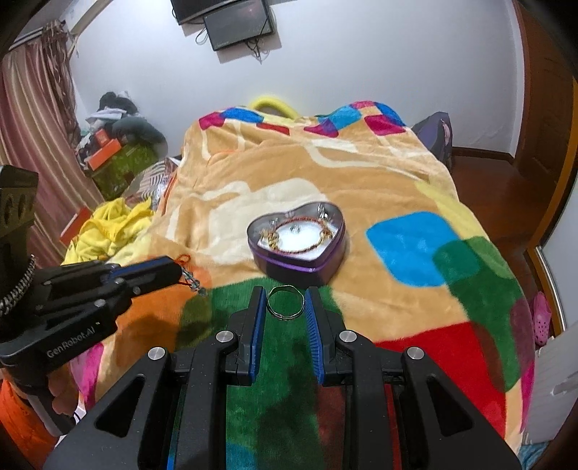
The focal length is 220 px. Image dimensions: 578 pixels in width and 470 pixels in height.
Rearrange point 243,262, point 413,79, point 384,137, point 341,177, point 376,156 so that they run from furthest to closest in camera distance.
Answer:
point 413,79, point 384,137, point 376,156, point 341,177, point 243,262

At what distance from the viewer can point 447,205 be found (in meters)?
0.226

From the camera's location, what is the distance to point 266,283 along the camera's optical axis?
21.4 centimetres

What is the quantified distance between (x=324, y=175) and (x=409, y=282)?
0.206 meters

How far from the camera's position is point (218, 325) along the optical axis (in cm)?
18.8

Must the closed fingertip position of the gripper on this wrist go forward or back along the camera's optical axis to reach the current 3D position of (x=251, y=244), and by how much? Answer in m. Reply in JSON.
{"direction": "forward", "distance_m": 0.089}

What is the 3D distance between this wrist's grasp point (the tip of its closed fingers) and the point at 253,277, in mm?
98

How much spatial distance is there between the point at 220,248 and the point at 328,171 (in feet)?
0.637

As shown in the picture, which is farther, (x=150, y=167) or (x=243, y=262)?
(x=150, y=167)

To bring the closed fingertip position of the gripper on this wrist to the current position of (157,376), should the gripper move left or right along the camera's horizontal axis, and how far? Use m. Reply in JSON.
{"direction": "left", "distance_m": 0.039}

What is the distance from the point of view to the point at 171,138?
1.527 metres

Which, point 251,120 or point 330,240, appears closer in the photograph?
point 330,240

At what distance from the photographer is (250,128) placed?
0.592 meters

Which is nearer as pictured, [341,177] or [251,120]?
[341,177]

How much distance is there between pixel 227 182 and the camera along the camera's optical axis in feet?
1.206

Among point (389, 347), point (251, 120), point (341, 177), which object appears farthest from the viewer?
point (251, 120)

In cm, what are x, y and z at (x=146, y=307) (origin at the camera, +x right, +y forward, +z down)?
(-13.4, 18.6, 6.8)

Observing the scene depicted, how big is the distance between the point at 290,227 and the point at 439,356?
19.2 centimetres

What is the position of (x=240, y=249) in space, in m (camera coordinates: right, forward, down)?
(-0.048, 0.259, 0.012)

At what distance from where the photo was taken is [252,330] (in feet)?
0.263

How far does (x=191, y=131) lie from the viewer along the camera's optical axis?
2.171 ft

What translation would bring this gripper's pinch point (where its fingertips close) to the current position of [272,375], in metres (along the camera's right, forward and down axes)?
(-0.007, 0.014, 0.065)

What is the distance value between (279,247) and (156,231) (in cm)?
23.1

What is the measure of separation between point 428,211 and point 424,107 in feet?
4.773

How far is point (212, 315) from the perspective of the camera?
198mm

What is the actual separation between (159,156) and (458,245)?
2.068 meters

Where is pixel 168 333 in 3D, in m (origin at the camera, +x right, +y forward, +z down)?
(-0.104, 0.175, 0.087)
